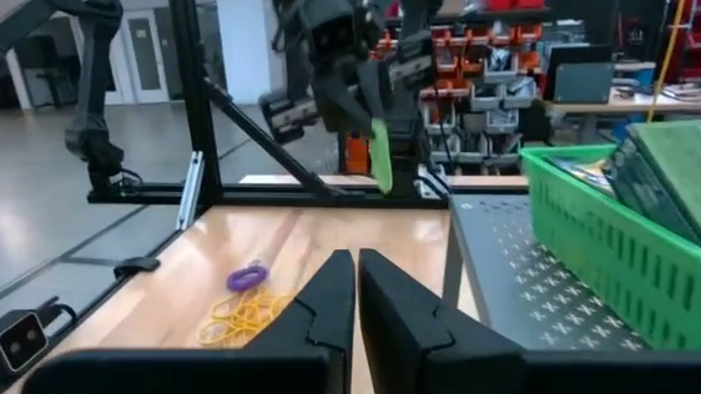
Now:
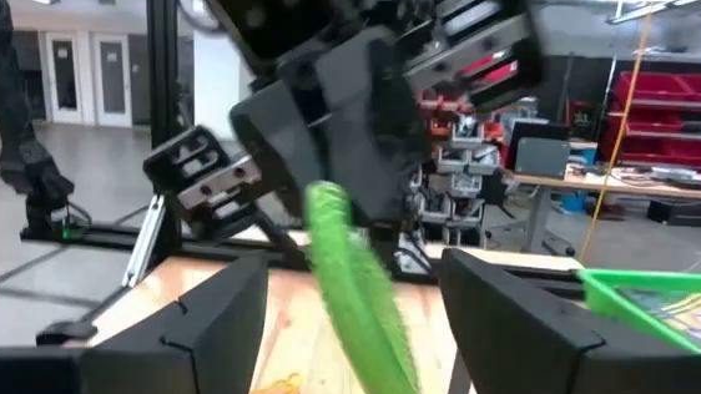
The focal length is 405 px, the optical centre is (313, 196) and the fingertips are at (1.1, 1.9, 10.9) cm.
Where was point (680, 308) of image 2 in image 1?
[591, 165]
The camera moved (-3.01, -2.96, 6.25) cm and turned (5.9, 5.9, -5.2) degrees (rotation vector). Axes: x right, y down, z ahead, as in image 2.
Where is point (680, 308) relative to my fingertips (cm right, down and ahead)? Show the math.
Match in image 1: (591, 165)
Lens distortion: small
With the camera's turn undone = (591, 165) rotated by (-5.9, -5.9, 5.2) degrees = (533, 229)
Shift in x = 533 - 680 = -147 px
Pixels from centre = 533 - 313 = 220 px
Depth = (focal length * move right - pixels from centre * move ahead) / shift = (405 * (-3.01) - 220 * 6.25) / (-147) = (-1219.05 - 1375) / (-147) = -2594.05 / (-147) = 17.6 cm
Right of the camera: about 16.1 cm
Down from the camera: about 4.9 cm
Offset = (right, down, depth) - fingertips = (16.1, 4.9, 17.6) - (1.1, 1.9, 10.9) = (15.0, 3.0, 6.7) cm
Between the fingers? no
